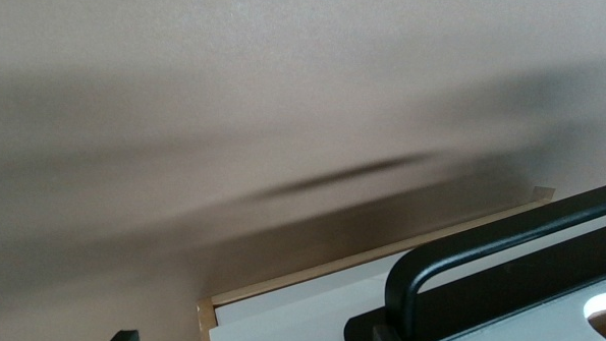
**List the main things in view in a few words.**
Black handle, white panel, tan edging, plain shadowed surface

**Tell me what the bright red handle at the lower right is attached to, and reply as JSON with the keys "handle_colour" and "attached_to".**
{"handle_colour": "black, not red", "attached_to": "a flat black base or plate"}

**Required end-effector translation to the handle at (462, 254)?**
3.7 inches to the right, 1.1 inches up, 0.8 inches forward

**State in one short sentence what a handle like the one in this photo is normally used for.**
It is normally used for gripping something to pull, lift or carry it.

